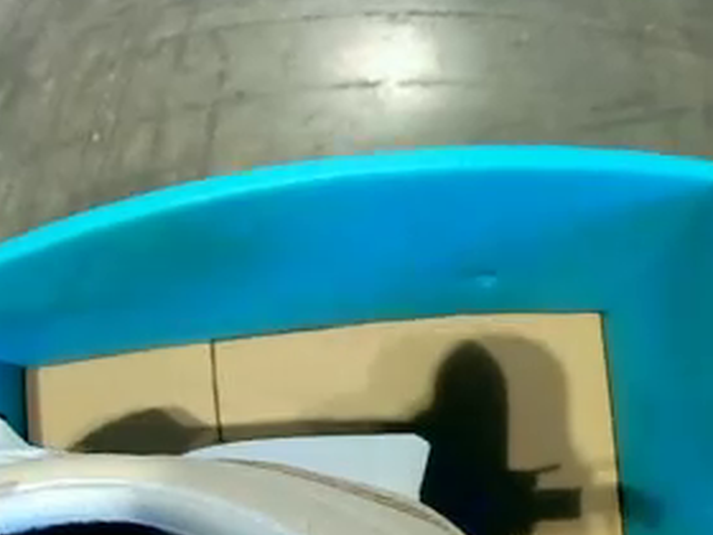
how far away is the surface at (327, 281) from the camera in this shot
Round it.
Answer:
Somewhere near 9 inches.
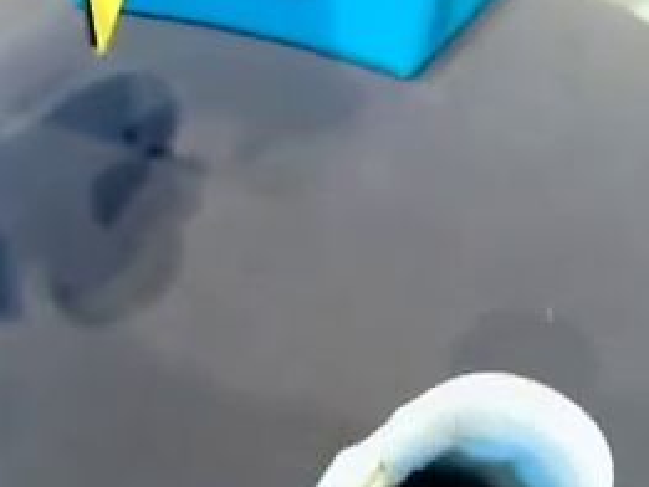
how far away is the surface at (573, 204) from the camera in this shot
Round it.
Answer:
Somewhere near 11 inches.
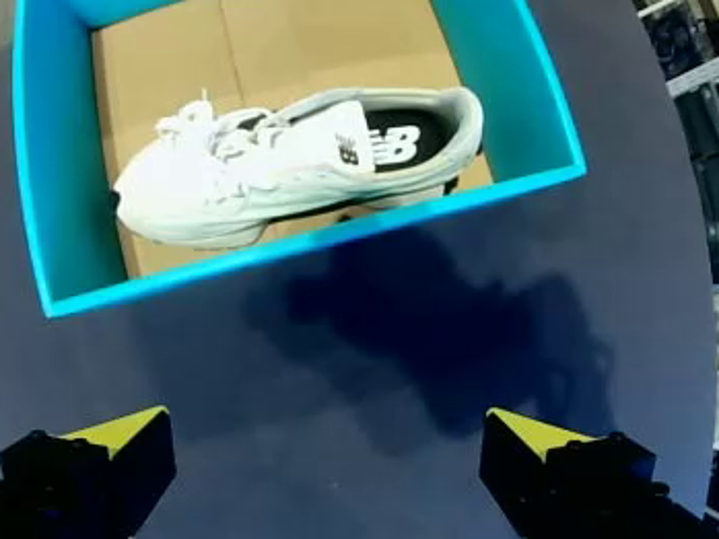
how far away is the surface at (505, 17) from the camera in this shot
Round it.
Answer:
Somewhere near 11 inches.
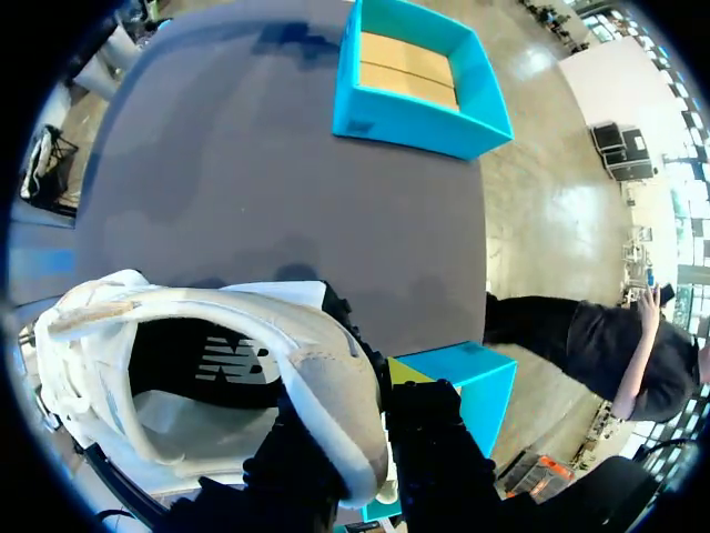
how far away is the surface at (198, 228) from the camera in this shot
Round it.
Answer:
Somewhere near 12 inches.
